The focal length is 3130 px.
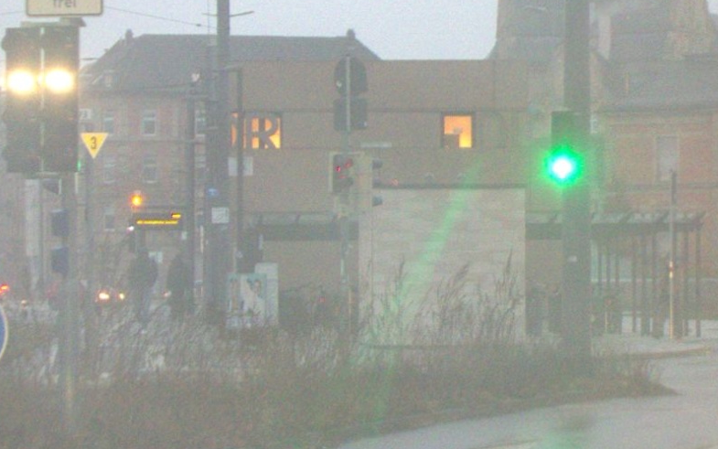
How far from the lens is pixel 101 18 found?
75.9 feet

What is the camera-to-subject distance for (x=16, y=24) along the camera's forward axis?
2316 cm

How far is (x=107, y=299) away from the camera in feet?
61.9

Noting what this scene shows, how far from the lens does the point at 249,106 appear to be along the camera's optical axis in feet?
61.7

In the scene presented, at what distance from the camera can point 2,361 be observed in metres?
18.8

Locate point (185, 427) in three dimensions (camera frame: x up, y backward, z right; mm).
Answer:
(-1211, -18810, -1044)

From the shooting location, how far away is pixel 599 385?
34795 mm

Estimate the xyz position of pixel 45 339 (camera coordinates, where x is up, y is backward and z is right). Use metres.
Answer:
(-0.69, -18.88, -1.90)

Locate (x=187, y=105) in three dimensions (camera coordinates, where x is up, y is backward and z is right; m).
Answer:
(0.71, -18.87, -1.03)

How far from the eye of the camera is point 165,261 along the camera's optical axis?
18865 mm

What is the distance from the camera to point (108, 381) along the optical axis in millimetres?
18865

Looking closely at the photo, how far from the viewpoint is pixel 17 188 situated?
23.2 meters
